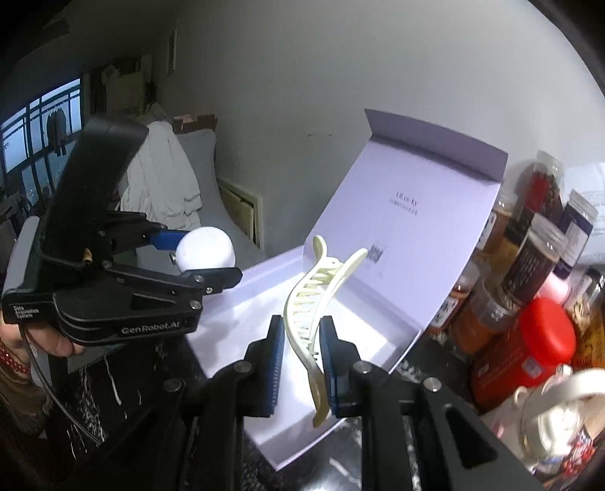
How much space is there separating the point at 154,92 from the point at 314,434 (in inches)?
111.49

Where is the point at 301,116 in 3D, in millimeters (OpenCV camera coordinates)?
(4, -408, 562)

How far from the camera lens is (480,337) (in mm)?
240

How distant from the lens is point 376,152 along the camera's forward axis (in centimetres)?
33.1

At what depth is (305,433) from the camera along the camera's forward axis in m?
0.202

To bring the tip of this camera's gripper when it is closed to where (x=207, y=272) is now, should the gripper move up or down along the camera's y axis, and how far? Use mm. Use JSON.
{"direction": "up", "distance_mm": 29}

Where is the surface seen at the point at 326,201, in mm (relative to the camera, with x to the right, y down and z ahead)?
(72, -166, 630)

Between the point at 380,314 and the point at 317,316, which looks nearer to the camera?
the point at 317,316

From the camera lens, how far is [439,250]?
0.825 ft

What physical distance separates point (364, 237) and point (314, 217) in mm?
390

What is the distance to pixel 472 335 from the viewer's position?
0.250m

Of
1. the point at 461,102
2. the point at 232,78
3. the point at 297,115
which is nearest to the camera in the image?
the point at 461,102

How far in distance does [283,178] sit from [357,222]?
478 mm

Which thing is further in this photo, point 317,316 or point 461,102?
point 461,102

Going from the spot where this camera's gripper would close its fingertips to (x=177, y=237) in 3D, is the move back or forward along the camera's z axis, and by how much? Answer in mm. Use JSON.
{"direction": "forward", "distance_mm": 53}

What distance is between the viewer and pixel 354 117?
451mm

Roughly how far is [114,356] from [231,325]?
0.196 metres

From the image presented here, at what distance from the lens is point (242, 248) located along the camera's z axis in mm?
900

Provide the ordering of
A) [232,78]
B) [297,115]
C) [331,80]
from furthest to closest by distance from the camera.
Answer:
1. [232,78]
2. [297,115]
3. [331,80]

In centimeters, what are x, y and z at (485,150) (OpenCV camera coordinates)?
(22.6, -13.6, 19.2)

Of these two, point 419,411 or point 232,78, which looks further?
point 232,78

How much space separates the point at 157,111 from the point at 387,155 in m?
2.316

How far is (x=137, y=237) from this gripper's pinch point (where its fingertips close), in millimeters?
145

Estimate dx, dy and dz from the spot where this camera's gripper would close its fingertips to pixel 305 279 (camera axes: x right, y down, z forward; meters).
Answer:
(0.002, -0.026, 0.000)

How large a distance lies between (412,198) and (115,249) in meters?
0.339

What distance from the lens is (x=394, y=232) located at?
293 mm

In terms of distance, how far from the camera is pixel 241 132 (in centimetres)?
80.2
